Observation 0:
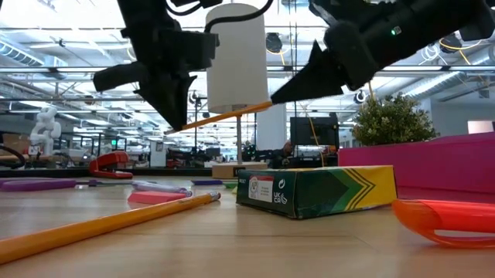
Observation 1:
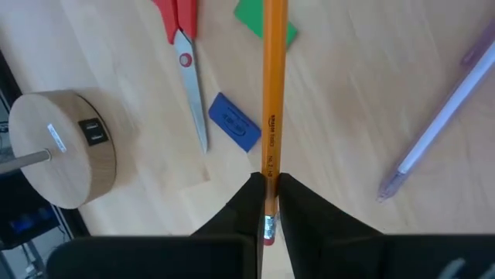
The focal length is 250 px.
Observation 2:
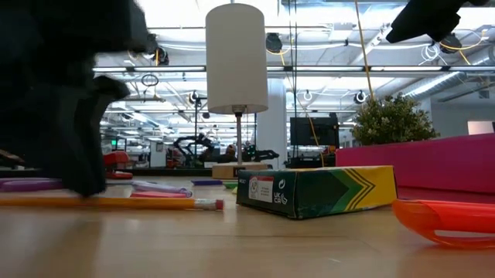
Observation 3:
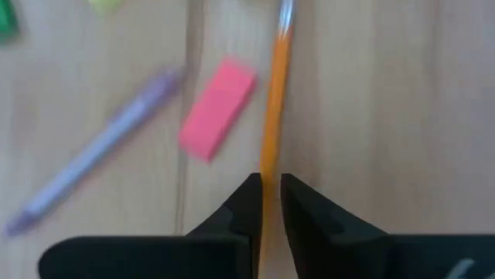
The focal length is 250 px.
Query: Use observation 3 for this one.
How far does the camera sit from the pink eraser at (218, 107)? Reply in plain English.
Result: About 4.9 inches.
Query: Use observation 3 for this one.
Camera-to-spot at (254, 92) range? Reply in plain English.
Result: Depth: 4.9 inches.
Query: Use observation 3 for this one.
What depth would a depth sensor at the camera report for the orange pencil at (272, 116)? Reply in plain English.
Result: Looks like 4.7 inches.
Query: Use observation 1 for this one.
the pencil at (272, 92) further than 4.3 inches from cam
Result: Nope
